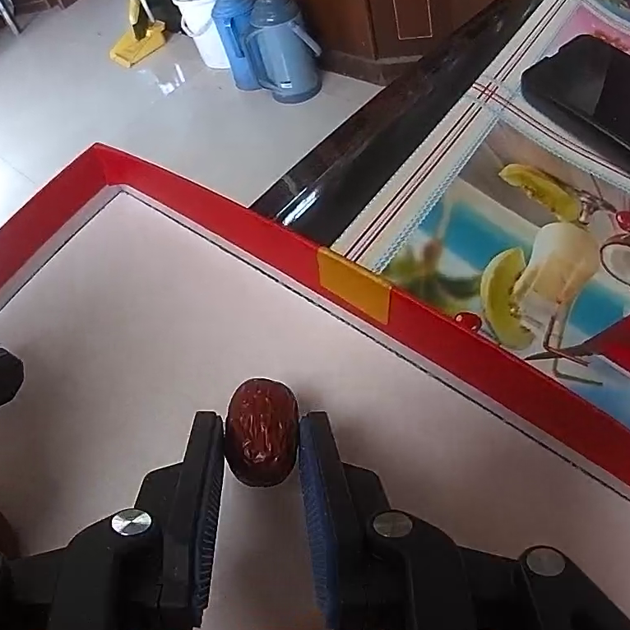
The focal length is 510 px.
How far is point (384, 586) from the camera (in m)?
0.065
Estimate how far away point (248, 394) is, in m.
0.120
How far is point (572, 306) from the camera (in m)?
0.151
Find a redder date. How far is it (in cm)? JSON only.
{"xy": [261, 441], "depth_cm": 11.1}
